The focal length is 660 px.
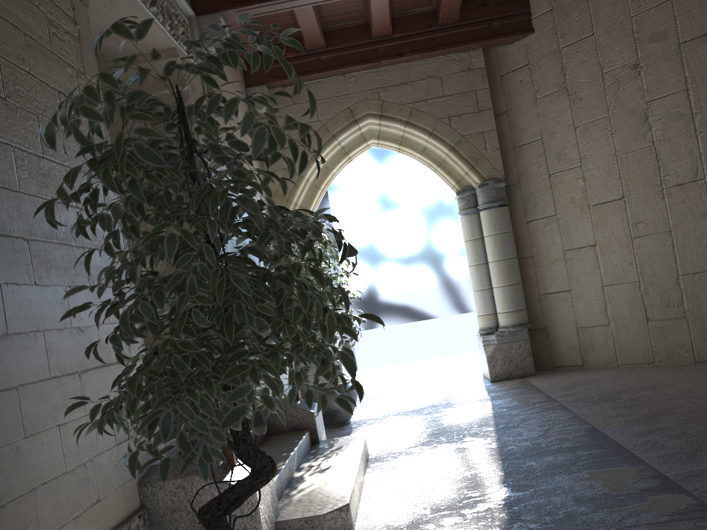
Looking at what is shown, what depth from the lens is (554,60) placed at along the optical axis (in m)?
5.67

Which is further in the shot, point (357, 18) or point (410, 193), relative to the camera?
point (410, 193)

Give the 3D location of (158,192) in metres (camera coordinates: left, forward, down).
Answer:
(0.49, 1.70, -0.18)

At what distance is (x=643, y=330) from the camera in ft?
17.3

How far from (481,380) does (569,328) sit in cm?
92

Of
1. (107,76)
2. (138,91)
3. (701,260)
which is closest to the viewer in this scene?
(107,76)

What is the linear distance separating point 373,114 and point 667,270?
2.80 m

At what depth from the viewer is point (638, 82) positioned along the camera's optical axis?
5153mm

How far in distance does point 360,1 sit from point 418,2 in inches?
21.5

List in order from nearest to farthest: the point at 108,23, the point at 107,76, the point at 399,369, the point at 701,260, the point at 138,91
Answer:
the point at 107,76
the point at 138,91
the point at 108,23
the point at 701,260
the point at 399,369

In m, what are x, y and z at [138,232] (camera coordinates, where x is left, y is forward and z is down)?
(0.49, 1.52, -0.07)

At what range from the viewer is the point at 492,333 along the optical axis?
595 centimetres

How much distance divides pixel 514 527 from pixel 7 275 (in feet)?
6.02

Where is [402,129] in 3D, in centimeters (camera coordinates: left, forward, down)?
(-45, 603, -122)

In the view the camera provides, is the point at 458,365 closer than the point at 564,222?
No

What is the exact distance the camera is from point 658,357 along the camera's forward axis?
519 cm

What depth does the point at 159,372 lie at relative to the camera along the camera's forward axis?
1.38 meters

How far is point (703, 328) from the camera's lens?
492 centimetres

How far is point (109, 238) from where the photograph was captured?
5.14ft

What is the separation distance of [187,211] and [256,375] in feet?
1.32

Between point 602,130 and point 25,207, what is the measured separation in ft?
15.3

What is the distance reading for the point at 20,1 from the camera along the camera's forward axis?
2170 millimetres

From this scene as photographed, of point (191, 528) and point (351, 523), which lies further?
point (351, 523)
